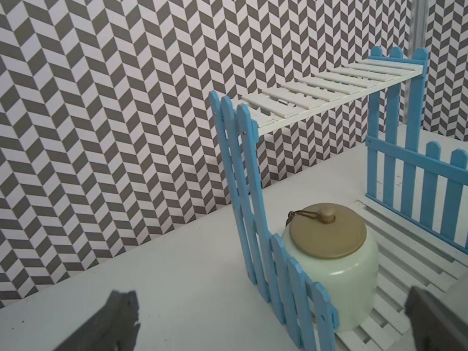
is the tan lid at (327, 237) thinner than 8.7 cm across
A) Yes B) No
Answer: A) Yes
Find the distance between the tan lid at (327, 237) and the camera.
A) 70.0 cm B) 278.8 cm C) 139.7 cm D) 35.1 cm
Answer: D) 35.1 cm
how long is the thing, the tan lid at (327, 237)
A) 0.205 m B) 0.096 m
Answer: B) 0.096 m
